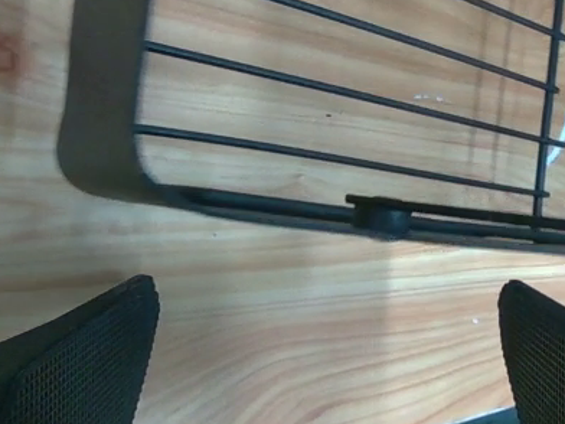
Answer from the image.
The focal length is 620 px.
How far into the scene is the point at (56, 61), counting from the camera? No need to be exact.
15 cm, roughly.

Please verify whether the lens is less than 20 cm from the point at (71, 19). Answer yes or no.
yes

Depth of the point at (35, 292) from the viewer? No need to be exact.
Approximately 15 cm.

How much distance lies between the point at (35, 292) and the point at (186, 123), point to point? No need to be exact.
I get 5 cm.

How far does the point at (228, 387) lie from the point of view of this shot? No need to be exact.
Its depth is about 18 cm.

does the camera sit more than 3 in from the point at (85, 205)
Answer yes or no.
yes

